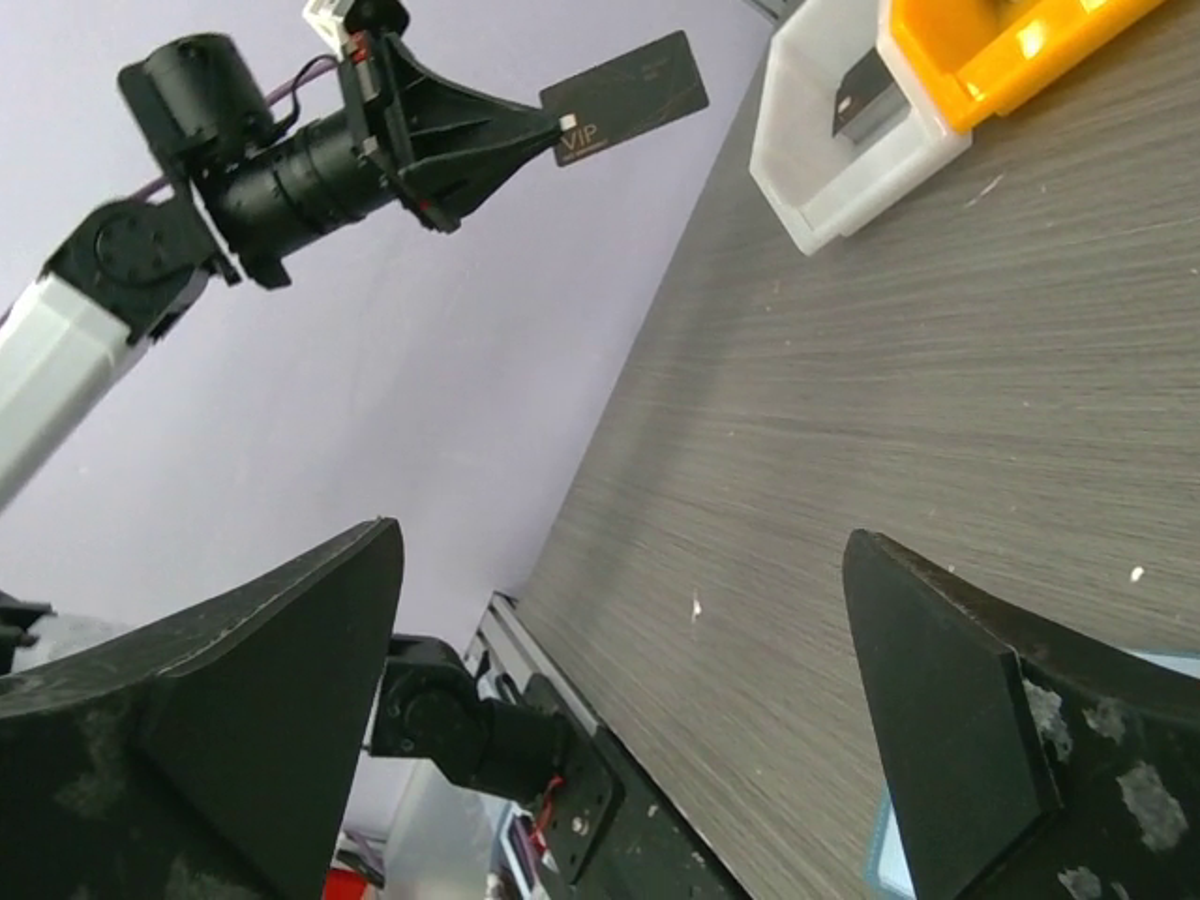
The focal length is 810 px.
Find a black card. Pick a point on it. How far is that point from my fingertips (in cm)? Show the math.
Where the fingertips would meet: pixel (614, 545), depth: about 14.9 cm
Black card: pixel (627, 96), depth: about 42.3 cm
Forward = object depth - fingertip depth = 42.3 - 14.9 = 27.4 cm
Right of the fingertips: about 0.1 cm
Down from the fingertips: about -20.4 cm
Straight-line distance = sqrt(forward^2 + right^2 + down^2) = sqrt(27.4^2 + 0.1^2 + (-20.4)^2) = 34.2 cm
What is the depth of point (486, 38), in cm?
79.1
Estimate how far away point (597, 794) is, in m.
0.505
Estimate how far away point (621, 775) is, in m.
0.504
